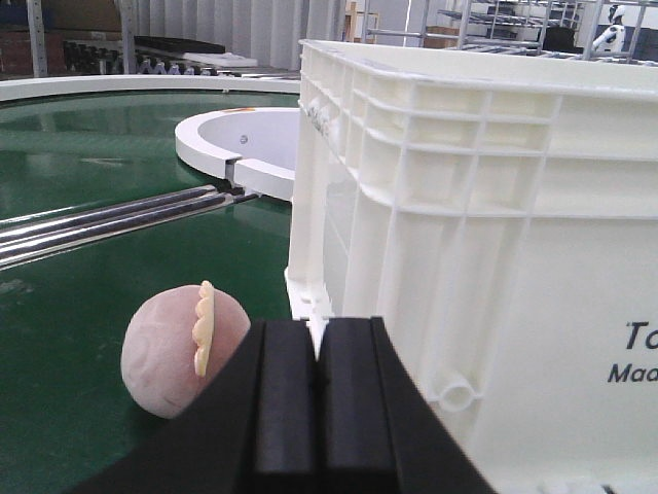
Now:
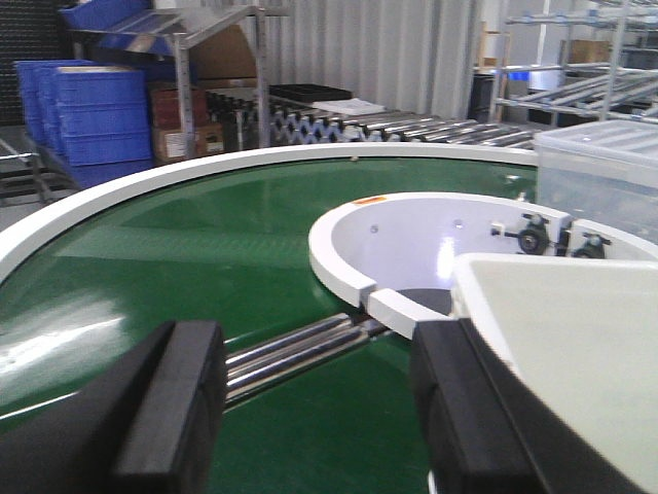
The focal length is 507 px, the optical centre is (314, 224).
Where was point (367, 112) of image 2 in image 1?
[241, 65]
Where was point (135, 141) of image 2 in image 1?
out of view
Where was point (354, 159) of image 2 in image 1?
[224, 91]
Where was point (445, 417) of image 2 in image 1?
on the gripper
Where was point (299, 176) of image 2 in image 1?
[167, 99]
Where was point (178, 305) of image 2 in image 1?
[28, 179]
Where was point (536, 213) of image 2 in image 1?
hidden
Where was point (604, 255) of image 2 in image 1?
hidden
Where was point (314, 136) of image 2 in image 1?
hidden
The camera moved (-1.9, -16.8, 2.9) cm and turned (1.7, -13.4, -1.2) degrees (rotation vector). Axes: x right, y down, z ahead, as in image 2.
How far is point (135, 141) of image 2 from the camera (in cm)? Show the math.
Same point in image 1: out of view, so can't triangulate
Depth by eye ≈ 302.7 cm
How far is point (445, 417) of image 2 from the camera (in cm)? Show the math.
Same point in image 1: it moves with the camera, so can't triangulate
Depth by eye ≈ 9.0 cm
